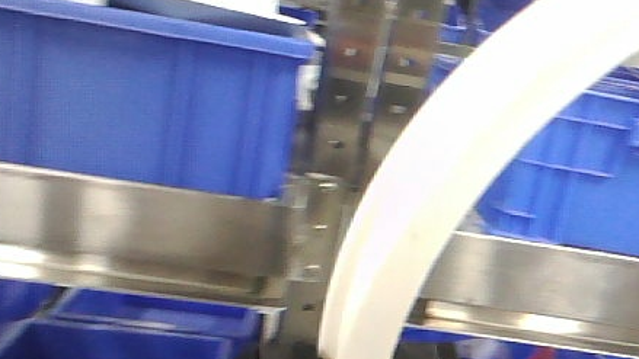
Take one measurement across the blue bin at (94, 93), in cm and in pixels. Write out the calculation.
Actual size ≈ 15.2 cm
Opposite edges: (82, 172), (109, 9)
Apparent size = √((109 - 82)² + (172 - 9)²) = 165 px
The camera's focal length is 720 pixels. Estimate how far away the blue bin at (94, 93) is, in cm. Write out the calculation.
Depth = focal length · actual size / apparent size = 720 · 15.2 / 165 = 66.3 cm
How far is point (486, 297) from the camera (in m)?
0.698
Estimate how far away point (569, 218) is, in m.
0.796
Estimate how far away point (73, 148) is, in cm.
66.1
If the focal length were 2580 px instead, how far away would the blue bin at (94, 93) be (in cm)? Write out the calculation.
Depth = focal length · actual size / apparent size = 2580 · 15.2 / 165 = 237.7 cm
